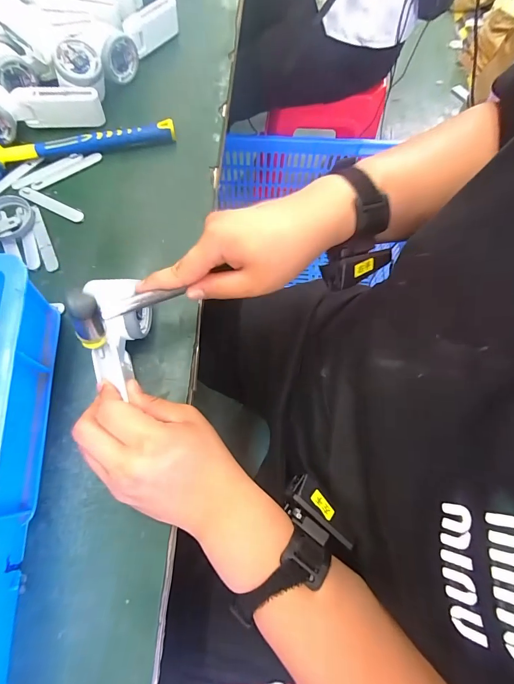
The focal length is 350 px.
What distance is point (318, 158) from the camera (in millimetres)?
979

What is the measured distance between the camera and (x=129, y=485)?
249mm

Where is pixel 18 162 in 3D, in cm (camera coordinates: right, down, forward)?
(-30.5, -22.9, 42.7)

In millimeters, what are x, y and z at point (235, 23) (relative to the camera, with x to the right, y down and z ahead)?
(-36, -515, 562)

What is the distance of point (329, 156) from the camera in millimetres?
967

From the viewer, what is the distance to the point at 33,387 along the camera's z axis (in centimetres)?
30.9

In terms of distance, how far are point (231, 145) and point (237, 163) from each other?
6.5 cm

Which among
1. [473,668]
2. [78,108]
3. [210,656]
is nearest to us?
[473,668]

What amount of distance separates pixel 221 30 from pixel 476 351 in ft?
2.026

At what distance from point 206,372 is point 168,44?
51.3 cm

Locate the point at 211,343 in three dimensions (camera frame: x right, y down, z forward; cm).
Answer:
(-7.7, 0.3, 58.0)

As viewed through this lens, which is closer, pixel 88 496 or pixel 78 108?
pixel 88 496

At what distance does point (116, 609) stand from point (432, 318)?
0.340 meters

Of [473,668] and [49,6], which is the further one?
[49,6]

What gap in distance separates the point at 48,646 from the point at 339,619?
0.755 ft

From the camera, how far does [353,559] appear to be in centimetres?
29.8

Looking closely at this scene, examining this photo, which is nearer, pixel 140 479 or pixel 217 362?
pixel 140 479

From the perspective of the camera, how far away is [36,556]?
0.290 m

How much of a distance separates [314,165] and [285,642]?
1.042 metres

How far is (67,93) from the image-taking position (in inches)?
16.85

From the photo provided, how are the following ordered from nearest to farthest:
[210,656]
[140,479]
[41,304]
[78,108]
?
[140,479] → [41,304] → [210,656] → [78,108]

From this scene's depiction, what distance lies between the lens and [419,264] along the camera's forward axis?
0.278 metres

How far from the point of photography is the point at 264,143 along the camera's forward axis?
0.933m
